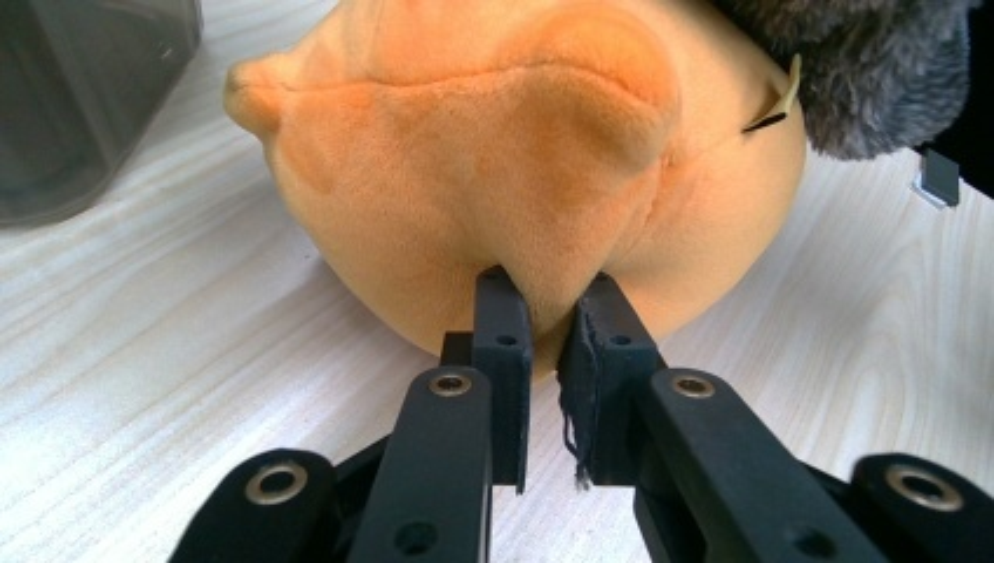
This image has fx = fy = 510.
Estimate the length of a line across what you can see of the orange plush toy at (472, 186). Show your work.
Real size ≈ 12.2 cm
Opposite edges: (280, 186), (795, 186)
Size in pixels = 795 - 280 = 515 px
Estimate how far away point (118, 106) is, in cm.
16.1
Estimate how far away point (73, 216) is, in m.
0.159
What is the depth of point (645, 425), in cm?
7.3
